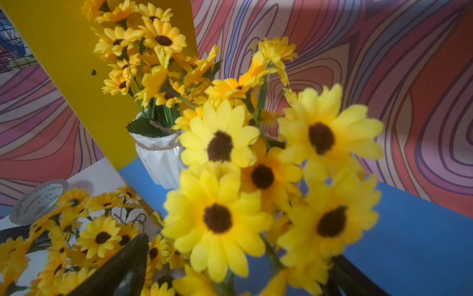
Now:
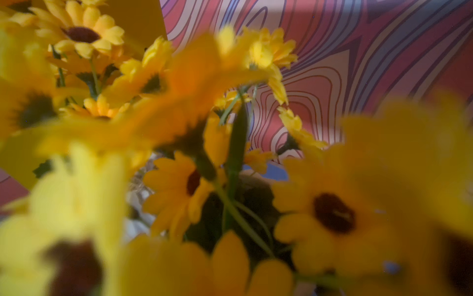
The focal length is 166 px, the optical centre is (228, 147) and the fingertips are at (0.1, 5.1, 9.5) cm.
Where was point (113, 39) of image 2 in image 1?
[181, 43]
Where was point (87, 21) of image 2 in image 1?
[164, 31]
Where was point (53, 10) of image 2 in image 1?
[148, 26]
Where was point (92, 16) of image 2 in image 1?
[167, 28]
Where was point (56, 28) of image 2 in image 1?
[152, 37]
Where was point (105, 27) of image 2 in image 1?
[174, 35]
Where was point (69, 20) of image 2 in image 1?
[155, 32]
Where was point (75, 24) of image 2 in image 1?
[158, 34]
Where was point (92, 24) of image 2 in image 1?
[167, 33]
